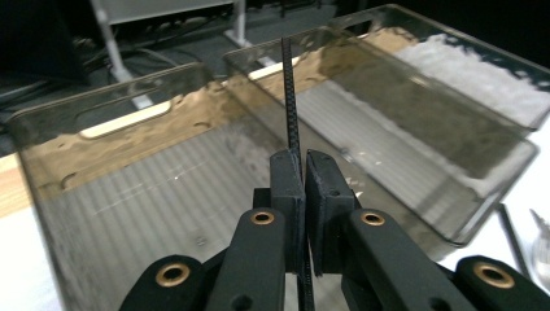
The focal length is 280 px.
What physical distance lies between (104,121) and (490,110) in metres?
0.361

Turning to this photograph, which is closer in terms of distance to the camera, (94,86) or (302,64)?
(302,64)

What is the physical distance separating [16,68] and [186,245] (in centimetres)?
148.7

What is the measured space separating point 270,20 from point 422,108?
1.884 metres

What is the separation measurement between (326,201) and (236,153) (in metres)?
0.218

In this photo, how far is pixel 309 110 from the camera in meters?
0.357

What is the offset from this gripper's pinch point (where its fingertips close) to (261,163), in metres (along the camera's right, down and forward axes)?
(-0.022, 0.002, 0.142)

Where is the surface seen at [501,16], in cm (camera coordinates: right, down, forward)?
(43.1, -26.3, 52.8)

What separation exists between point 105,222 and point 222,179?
4.10 inches

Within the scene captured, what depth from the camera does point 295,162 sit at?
0.098 meters

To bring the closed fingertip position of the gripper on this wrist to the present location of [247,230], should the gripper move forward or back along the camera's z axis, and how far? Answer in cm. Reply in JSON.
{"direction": "back", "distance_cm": 4.6}

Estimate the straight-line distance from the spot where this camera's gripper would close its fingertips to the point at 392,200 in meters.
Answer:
0.103

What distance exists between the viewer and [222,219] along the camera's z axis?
0.798ft

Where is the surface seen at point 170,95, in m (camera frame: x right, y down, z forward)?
(-0.100, -0.058, 0.272)

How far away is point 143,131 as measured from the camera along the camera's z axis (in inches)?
10.90

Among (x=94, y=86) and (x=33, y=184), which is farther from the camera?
(x=94, y=86)

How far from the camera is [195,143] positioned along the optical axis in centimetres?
29.9

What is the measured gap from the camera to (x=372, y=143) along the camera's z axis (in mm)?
328

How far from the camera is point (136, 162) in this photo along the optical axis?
275mm

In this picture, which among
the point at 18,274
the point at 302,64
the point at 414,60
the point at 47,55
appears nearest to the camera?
the point at 18,274

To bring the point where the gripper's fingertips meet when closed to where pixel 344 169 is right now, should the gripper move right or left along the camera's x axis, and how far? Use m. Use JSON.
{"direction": "right", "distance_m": 0.042}

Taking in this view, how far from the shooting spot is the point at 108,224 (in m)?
0.231

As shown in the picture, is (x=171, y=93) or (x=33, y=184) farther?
(x=171, y=93)

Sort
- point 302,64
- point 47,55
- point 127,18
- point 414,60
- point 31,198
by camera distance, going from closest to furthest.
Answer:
point 31,198
point 302,64
point 414,60
point 47,55
point 127,18

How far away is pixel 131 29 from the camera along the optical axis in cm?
163.5

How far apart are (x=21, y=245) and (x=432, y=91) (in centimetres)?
38.9

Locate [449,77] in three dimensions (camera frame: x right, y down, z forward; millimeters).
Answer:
(266, -118, 422)
